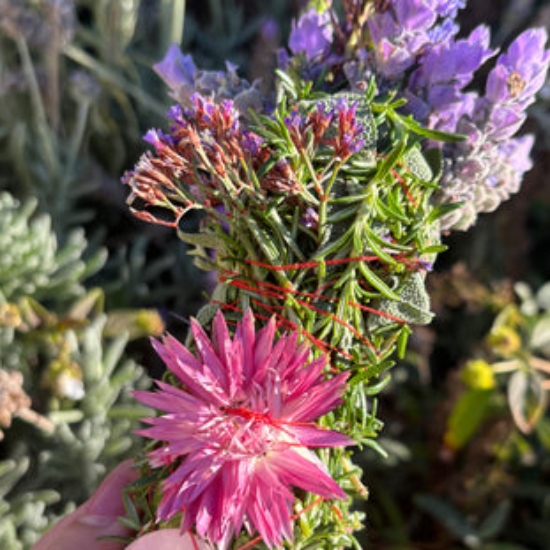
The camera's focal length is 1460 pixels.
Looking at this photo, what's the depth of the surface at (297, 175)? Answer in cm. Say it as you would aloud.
thirty-three centimetres
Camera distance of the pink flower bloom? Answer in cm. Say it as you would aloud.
thirty-four centimetres
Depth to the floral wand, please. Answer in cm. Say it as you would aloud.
thirty-four centimetres
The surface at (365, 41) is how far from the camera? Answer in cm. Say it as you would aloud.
thirty-six centimetres
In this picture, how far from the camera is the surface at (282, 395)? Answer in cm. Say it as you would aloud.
thirty-four centimetres
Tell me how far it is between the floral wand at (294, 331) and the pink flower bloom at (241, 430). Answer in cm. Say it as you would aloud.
three centimetres
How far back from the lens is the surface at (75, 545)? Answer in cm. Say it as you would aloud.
thirty-eight centimetres
